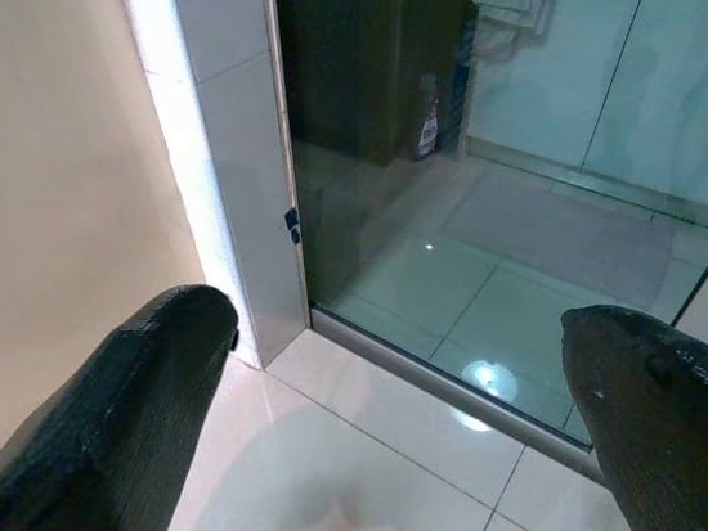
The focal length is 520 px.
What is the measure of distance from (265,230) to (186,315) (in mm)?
752

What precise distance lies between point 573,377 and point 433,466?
0.831 meters

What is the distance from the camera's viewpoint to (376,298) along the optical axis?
1016mm

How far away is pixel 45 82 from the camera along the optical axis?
0.530 meters

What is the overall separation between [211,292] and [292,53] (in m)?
0.683

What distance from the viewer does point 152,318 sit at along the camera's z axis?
0.077 metres

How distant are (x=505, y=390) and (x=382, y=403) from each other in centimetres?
22.0

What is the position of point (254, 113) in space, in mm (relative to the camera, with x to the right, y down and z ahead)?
(-132, -201, 688)

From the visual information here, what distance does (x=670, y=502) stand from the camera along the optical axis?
0.071 m

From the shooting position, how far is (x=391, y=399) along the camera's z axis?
947 millimetres

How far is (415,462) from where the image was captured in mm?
865

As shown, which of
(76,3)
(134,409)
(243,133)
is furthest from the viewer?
(243,133)

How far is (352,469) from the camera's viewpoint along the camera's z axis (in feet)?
2.821

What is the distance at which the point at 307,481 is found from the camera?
33.46 inches

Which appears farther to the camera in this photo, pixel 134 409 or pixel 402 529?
pixel 402 529

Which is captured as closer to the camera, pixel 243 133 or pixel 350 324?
pixel 243 133

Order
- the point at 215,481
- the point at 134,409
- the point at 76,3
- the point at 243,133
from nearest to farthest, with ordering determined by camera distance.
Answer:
the point at 134,409
the point at 76,3
the point at 243,133
the point at 215,481

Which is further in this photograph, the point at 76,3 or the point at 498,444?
the point at 498,444

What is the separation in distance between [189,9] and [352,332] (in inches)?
25.61

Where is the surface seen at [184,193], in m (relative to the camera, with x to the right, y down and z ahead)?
(-0.238, -0.102, 0.730)

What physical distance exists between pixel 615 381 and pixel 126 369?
73 millimetres

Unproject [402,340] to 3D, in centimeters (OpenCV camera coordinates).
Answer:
(9.4, 14.5, 100.5)

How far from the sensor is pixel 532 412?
0.892 metres
